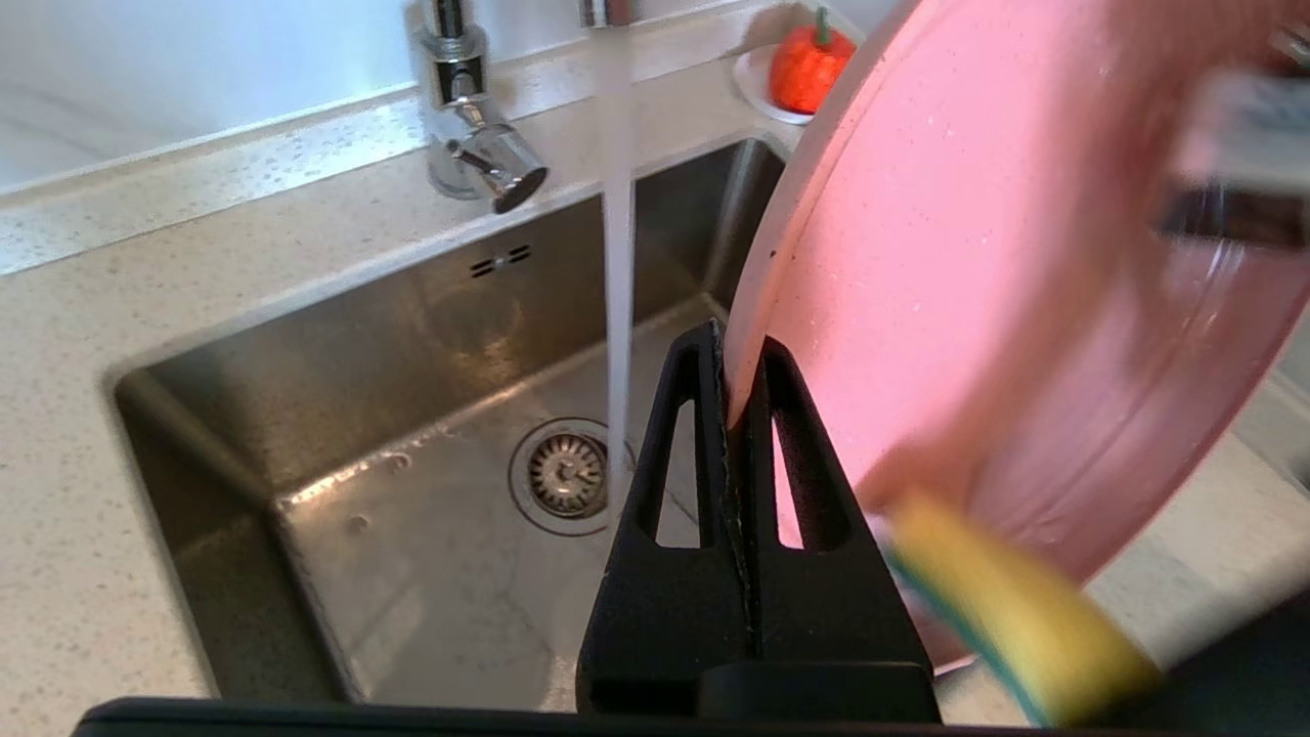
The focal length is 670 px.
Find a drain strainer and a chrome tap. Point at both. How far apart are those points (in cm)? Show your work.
Drain strainer: pixel (557, 464), depth ≈ 65.8 cm
Chrome tap: pixel (484, 165), depth ≈ 37.9 cm
Offset across the image ≈ 20.4 cm
Depth offset = 65.8 − 37.9 = 27.9 cm
Distance = √(offset across the image² + depth offset²) = √(20.4² + 27.9²) = 34.6 cm
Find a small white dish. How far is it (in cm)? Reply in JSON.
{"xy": [752, 64], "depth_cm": 61.9}
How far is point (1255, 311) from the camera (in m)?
0.184
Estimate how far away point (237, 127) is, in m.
0.431
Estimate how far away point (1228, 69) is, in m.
0.155
